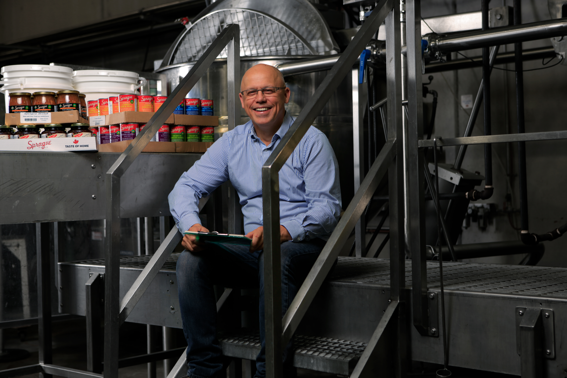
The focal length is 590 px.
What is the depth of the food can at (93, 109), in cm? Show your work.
Endpoints: (92, 100), (92, 116)
Real size ≈ 6.5 cm
Size in pixels = 116 - 100 = 16 px
Depth = focal length * real size / size in pixels = 590 * 6.5 / 16 = 239.7 cm
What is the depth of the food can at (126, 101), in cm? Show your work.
Endpoints: (118, 102), (137, 102)
Real size ≈ 7.1 cm
Size in pixels = 137 - 118 = 19 px
Depth = focal length * real size / size in pixels = 590 * 7.1 / 19 = 220.5 cm
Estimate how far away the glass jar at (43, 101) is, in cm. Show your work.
Endpoints: (32, 101), (56, 101)
Real size ≈ 8.8 cm
Size in pixels = 56 - 32 = 24 px
Depth = focal length * real size / size in pixels = 590 * 8.8 / 24 = 216.3 cm
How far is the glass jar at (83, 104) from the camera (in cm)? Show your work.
Endpoints: (82, 93), (85, 119)
Real size ≈ 10.2 cm
Size in pixels = sqrt((85 - 82)^2 + (119 - 93)^2) = 26 px
Depth = focal length * real size / size in pixels = 590 * 10.2 / 26 = 231.5 cm
